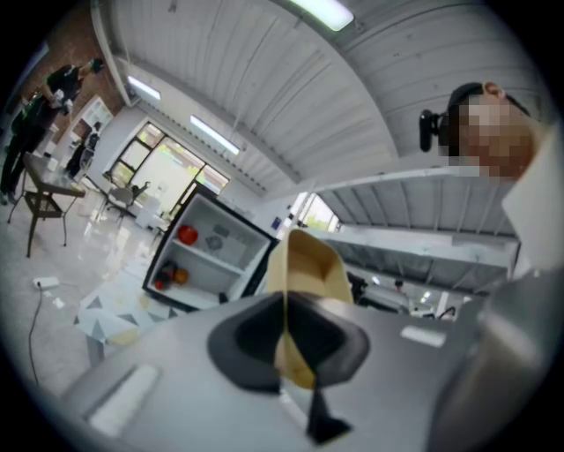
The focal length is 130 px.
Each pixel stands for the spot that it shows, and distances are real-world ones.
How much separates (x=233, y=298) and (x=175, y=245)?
1.216 ft

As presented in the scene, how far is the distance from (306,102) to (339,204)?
4.304 feet

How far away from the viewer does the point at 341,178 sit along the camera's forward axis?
1.842 metres

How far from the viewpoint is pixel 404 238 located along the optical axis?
861 mm

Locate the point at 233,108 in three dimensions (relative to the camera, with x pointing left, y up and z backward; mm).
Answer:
(807, 1935, -1695)

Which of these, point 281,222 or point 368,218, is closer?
point 368,218

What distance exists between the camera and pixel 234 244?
718mm

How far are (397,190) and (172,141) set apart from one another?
4.937 m

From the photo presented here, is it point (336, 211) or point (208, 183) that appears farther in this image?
point (208, 183)

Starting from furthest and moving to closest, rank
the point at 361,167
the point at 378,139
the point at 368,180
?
the point at 361,167 → the point at 378,139 → the point at 368,180

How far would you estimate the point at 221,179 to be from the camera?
3649 mm

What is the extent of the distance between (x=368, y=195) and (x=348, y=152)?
1.161m

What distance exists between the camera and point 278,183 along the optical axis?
11.157ft

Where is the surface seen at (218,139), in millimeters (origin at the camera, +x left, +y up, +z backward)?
(1191, 1612, -2082)

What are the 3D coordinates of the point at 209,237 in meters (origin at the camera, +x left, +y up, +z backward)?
(0.386, -0.060, -0.644)

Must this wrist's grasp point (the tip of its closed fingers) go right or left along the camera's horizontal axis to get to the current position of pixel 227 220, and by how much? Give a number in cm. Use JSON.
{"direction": "left", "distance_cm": 30.8}

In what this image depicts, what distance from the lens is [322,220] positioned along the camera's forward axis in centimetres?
418.0

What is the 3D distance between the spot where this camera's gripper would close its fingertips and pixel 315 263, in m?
0.093

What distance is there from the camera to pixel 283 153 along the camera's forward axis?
2.315m

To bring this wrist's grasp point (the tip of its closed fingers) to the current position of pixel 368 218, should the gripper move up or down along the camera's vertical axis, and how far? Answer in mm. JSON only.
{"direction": "up", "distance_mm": 117}

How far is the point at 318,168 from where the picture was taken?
2.246 metres

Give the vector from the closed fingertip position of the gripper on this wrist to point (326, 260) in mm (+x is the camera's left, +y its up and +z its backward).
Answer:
(-58, -1, -84)

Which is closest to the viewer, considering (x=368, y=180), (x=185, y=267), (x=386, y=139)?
(x=185, y=267)

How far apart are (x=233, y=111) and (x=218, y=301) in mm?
2667

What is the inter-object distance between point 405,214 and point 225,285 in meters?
1.274

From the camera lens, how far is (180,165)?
303.5cm

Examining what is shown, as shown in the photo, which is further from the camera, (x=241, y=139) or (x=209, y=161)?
(x=209, y=161)
